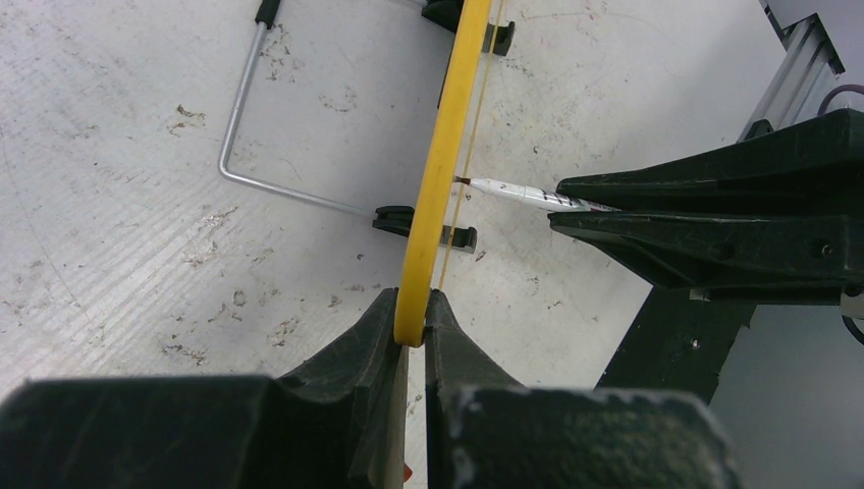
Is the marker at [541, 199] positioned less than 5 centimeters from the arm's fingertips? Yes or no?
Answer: No
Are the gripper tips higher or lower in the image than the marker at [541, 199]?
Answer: Lower
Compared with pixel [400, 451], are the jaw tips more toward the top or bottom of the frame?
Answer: Top
